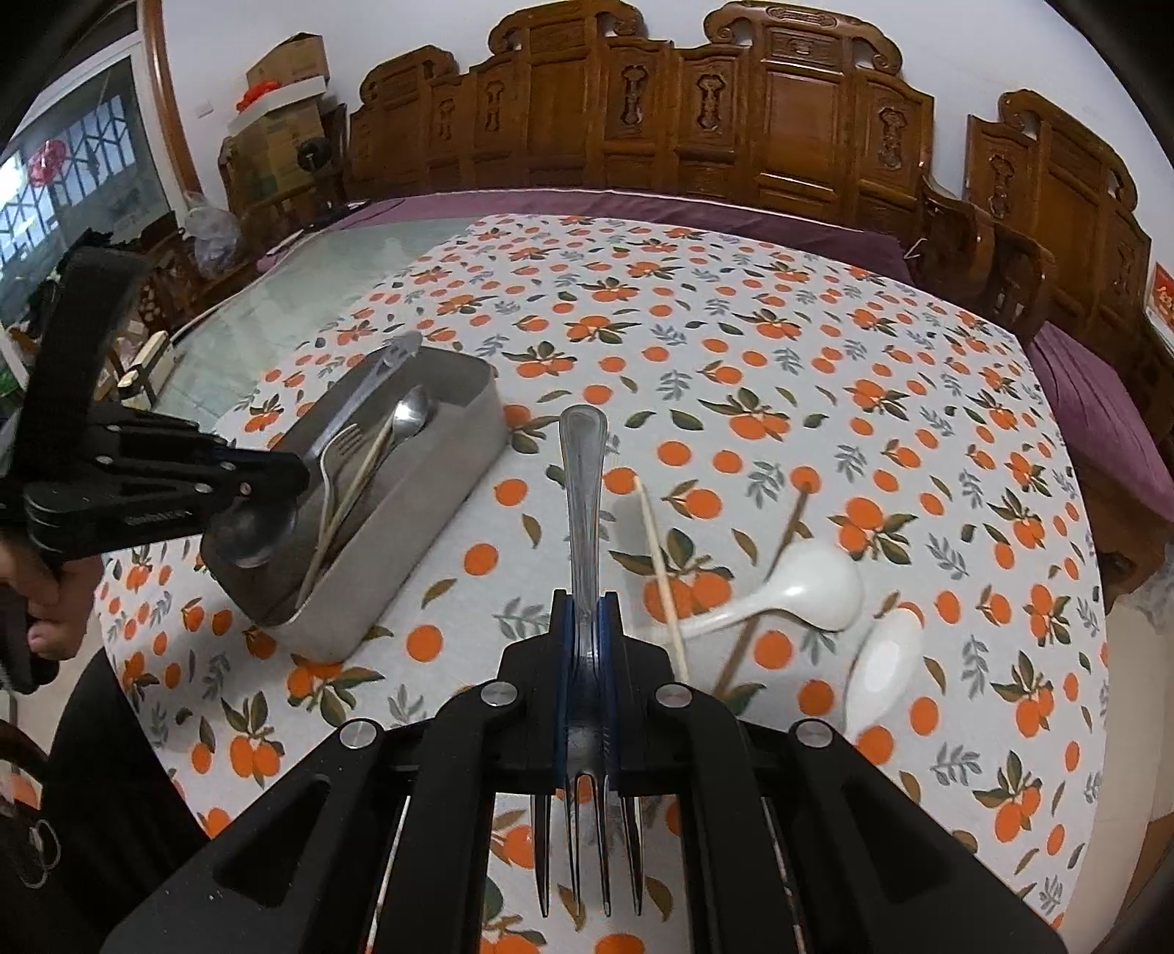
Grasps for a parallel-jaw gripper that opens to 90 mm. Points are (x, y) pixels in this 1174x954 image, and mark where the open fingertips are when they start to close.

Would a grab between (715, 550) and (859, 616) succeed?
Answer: No

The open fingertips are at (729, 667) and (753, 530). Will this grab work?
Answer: No

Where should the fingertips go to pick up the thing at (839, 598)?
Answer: [[786, 533], [790, 643]]

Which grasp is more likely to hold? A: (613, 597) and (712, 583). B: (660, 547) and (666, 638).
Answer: A

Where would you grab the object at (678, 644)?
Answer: [[635, 589], [688, 580]]

